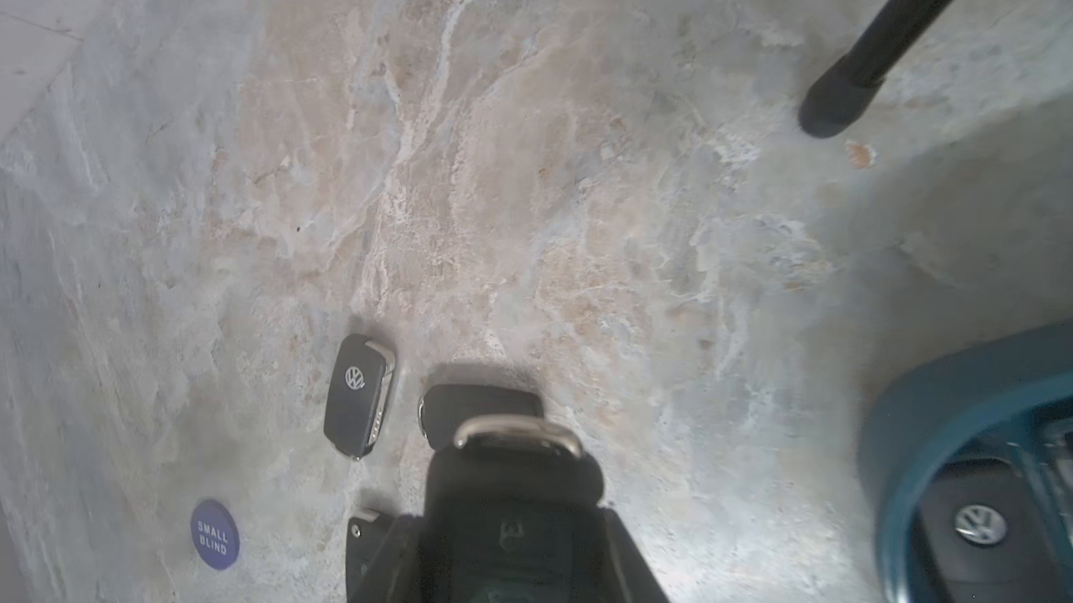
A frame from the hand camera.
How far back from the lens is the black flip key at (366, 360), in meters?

I'd estimate 0.257 meters.

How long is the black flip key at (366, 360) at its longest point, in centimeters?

About 6.9 centimeters, I think.

